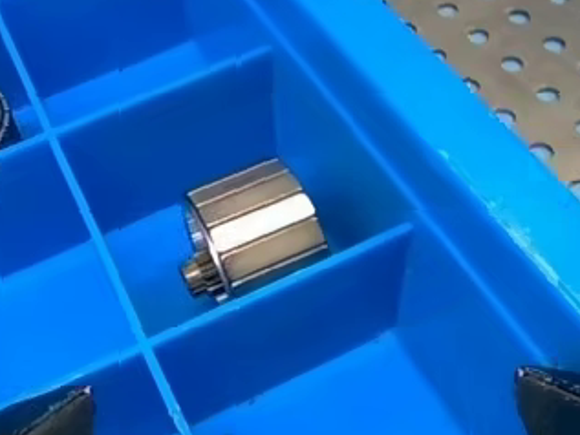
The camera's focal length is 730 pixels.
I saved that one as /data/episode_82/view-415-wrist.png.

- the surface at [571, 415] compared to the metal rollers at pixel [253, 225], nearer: surface at [571, 415]
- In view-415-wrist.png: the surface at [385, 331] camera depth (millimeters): 162
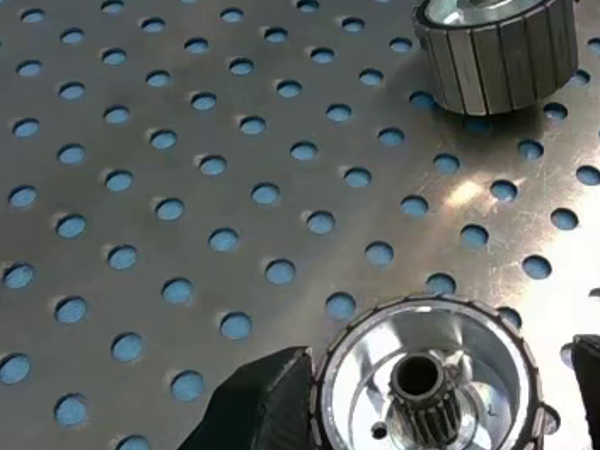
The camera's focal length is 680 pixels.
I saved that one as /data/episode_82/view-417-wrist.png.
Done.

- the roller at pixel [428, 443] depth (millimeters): 101
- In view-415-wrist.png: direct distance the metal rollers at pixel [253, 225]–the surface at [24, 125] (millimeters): 93
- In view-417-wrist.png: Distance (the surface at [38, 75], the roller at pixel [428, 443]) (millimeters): 158
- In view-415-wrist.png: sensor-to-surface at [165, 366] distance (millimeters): 131
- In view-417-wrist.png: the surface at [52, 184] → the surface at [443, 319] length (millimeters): 111
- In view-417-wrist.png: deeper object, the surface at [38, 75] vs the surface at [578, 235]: surface at [38, 75]
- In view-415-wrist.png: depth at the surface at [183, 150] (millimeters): 177
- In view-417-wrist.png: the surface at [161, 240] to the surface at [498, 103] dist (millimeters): 88
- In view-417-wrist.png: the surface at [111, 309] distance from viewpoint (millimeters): 154
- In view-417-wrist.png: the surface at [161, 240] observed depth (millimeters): 164
